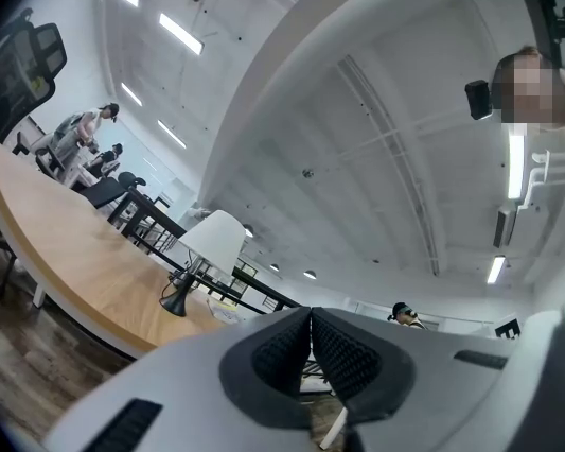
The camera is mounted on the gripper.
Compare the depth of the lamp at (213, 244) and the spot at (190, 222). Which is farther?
spot at (190, 222)
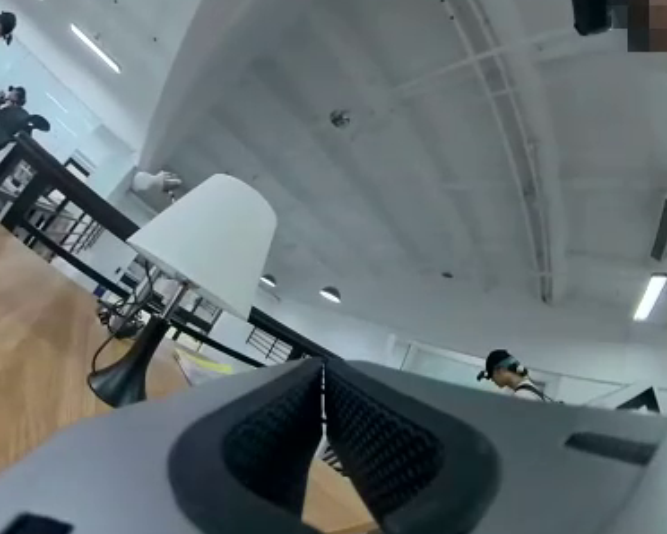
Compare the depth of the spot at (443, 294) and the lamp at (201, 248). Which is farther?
spot at (443, 294)
